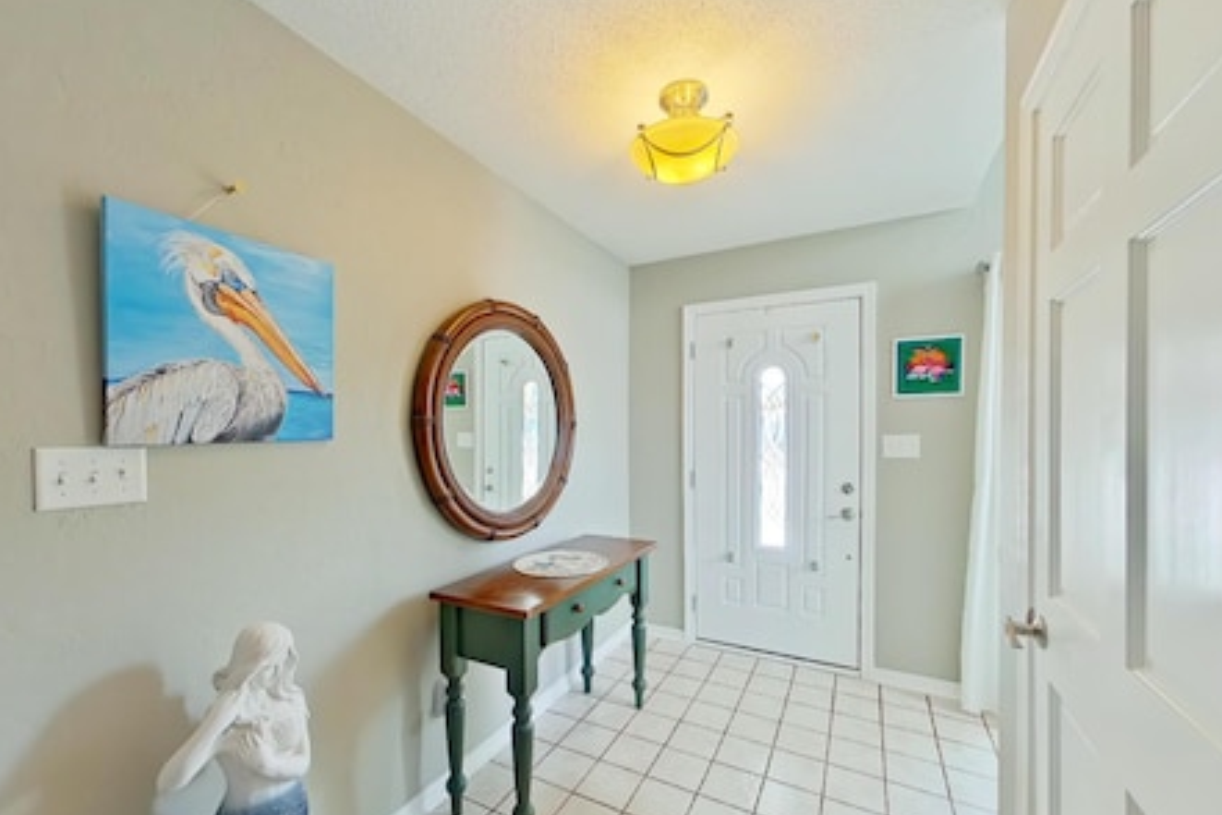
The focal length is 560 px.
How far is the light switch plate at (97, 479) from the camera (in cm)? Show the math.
Opposite edges: (32, 480), (147, 475)
Actual size ~ 22.1 cm
Size in pixels = sqrt((147 - 32)**2 + (480 - 475)**2) = 115 px
Depth = focal length * actual size / size in pixels = 560 * 22.1 / 115 = 107.6 cm
